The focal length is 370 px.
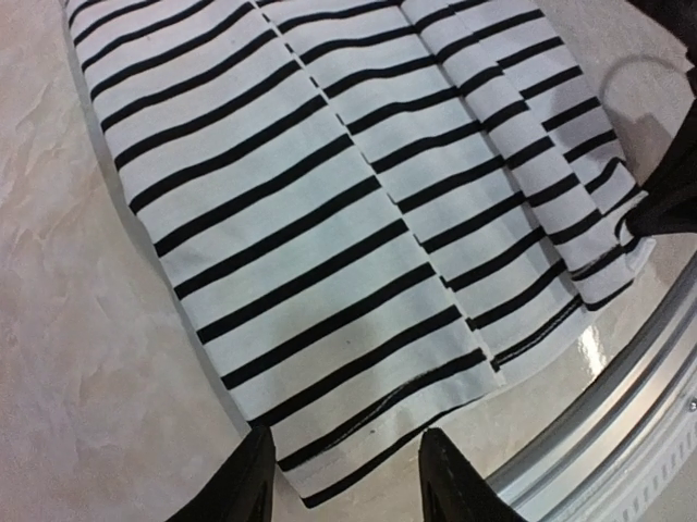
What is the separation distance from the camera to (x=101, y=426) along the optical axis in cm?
12.2

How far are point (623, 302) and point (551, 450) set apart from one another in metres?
0.087

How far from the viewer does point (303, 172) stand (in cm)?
13.4

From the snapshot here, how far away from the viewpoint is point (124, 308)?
0.127 meters

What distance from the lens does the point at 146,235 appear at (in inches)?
5.12

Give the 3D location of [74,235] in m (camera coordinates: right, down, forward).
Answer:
(-0.112, -0.008, 0.125)

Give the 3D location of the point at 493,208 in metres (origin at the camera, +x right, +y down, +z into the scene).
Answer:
(0.064, -0.020, 0.150)

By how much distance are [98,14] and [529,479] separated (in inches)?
12.34

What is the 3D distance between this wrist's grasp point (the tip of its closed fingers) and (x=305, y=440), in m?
0.038

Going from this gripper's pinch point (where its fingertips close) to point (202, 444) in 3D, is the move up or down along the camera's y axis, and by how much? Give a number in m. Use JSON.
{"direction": "down", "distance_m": 0.023}

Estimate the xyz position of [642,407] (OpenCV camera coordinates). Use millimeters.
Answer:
(178, 91, 160)

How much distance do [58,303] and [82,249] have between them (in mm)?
26

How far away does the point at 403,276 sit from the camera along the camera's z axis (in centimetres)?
13.4

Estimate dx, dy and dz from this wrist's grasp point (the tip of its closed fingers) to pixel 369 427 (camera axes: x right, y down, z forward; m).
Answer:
(0.009, 0.012, 0.037)

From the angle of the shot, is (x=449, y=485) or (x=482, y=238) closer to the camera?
(x=449, y=485)

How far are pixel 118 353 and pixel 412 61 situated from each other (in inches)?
6.97

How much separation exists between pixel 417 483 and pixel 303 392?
0.071 meters

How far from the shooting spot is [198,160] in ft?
0.419

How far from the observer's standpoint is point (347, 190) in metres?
0.135

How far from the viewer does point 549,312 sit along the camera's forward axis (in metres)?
0.149

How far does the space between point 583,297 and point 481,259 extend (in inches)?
2.14

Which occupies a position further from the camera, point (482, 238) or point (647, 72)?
point (647, 72)

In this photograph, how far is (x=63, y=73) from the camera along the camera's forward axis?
126 millimetres

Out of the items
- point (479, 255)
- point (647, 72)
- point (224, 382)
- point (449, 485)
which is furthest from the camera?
point (647, 72)

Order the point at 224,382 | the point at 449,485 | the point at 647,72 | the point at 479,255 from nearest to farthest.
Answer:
the point at 449,485 → the point at 224,382 → the point at 479,255 → the point at 647,72

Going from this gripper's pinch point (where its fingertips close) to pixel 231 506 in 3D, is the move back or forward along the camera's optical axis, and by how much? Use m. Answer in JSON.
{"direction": "back", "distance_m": 0.035}

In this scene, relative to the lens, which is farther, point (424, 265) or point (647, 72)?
point (647, 72)
